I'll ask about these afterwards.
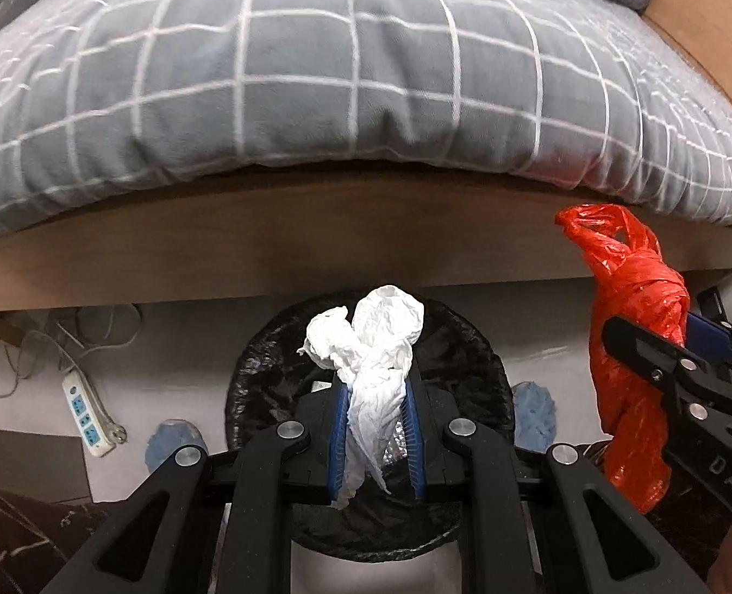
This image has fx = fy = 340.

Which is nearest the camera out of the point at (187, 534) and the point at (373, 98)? the point at (187, 534)
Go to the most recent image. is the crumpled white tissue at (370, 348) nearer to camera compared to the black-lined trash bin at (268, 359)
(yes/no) yes
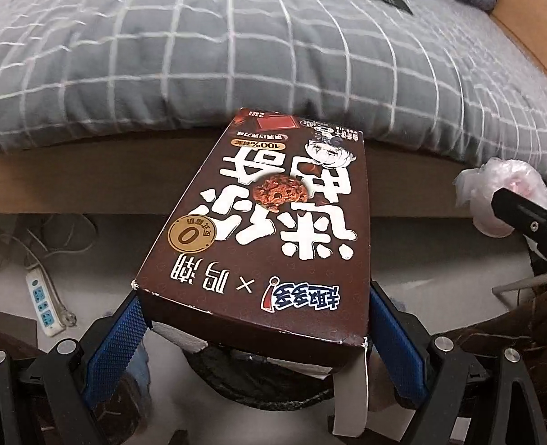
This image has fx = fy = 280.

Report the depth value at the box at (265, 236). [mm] 115 millimetres
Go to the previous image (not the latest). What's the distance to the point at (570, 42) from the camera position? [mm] 126 millimetres
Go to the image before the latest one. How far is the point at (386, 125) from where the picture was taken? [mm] 133 millimetres
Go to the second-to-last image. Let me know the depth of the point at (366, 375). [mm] 100 millimetres
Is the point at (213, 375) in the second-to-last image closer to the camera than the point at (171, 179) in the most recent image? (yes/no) no
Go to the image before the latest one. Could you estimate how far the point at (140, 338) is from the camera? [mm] 534 millimetres
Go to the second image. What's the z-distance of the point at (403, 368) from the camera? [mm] 74 millimetres
